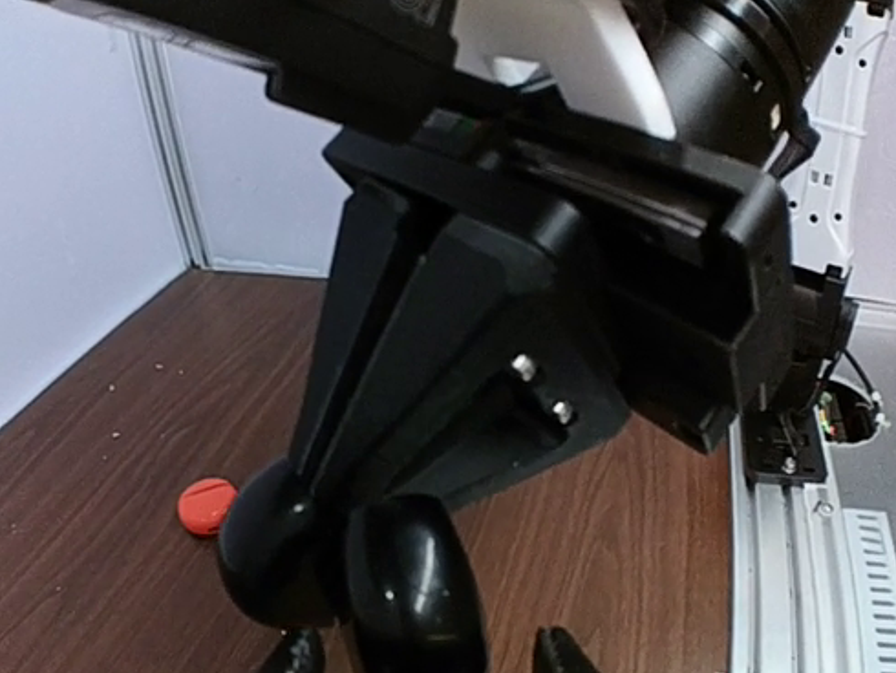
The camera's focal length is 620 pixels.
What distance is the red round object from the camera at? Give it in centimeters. 43.1 centimeters
